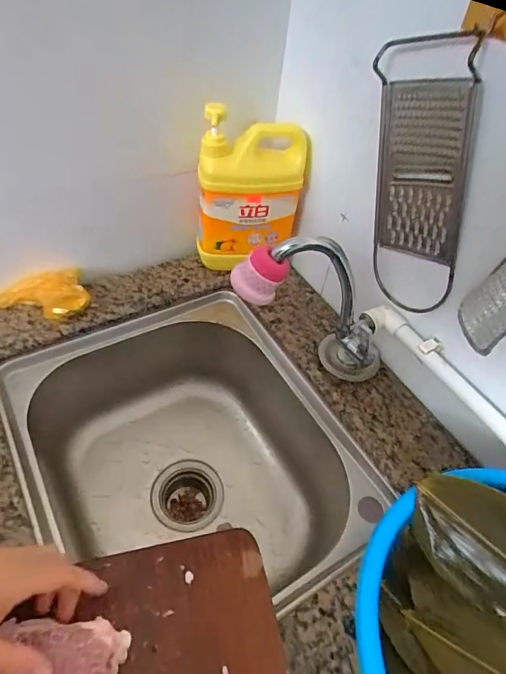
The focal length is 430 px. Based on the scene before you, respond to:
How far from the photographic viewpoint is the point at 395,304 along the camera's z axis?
538mm

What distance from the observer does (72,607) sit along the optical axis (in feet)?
1.191

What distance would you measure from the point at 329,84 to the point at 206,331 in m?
0.456

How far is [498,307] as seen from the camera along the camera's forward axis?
0.371 metres

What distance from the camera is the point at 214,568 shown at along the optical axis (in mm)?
402

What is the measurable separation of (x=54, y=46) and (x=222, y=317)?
1.579 ft

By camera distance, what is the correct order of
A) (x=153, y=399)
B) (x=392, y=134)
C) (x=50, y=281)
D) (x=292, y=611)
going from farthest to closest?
(x=153, y=399), (x=50, y=281), (x=392, y=134), (x=292, y=611)

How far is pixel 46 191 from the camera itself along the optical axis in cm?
48.5

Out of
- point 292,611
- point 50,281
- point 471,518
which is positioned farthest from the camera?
point 50,281

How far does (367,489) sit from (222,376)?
0.316 meters

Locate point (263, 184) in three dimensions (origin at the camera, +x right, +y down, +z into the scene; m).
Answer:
(0.014, -0.202, 0.575)

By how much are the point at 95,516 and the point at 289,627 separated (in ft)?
1.177

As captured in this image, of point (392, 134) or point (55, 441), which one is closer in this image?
point (392, 134)

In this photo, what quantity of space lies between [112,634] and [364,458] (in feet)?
1.066

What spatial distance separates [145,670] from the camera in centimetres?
35.0

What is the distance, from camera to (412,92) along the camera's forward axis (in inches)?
16.95

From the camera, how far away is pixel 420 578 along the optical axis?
37.8cm

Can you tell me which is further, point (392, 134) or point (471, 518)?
point (392, 134)

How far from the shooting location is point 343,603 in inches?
16.46

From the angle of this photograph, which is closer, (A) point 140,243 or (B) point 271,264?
(B) point 271,264

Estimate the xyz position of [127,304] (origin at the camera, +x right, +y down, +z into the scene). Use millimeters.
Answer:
(-186, -49, 643)

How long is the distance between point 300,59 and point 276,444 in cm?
62.0

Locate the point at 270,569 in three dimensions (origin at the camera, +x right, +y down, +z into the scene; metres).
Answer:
(0.025, 0.329, 0.616)
